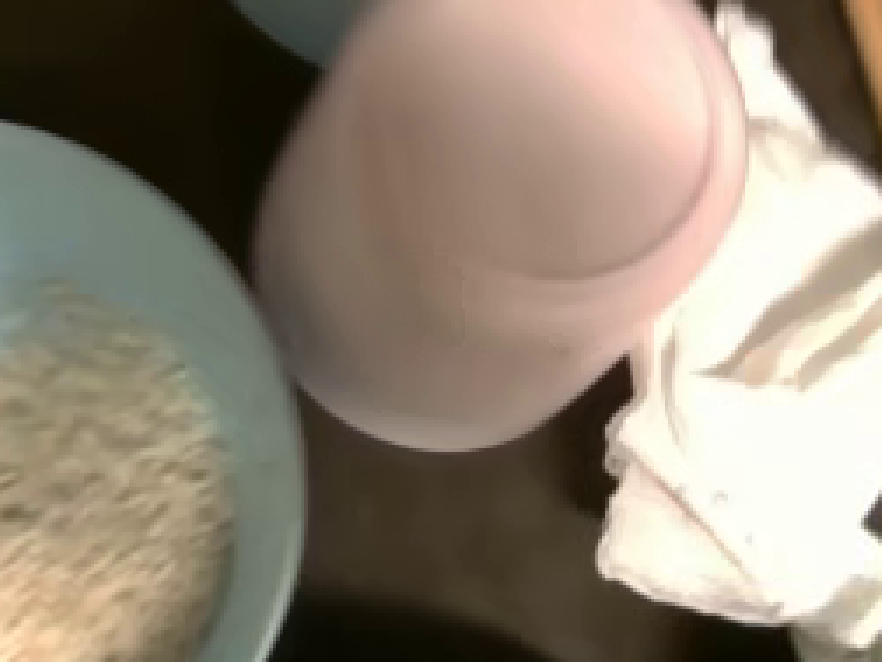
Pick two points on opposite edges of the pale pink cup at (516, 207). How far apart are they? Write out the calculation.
Real size ~ 5.4 cm
Endpoints: (333, 69), (655, 311)
Size in pixels = sqrt((655 - 333)**2 + (311 - 69)**2) = 403 px
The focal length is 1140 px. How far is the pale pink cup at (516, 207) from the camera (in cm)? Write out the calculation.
Depth = focal length * real size / size in pixels = 1140 * 5.4 / 403 = 15.3 cm
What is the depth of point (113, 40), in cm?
23.2
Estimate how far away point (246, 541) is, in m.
0.193
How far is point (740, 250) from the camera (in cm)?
20.9
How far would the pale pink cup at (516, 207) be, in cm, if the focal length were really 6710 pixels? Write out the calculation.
Depth = focal length * real size / size in pixels = 6710 * 5.4 / 403 = 89.9 cm
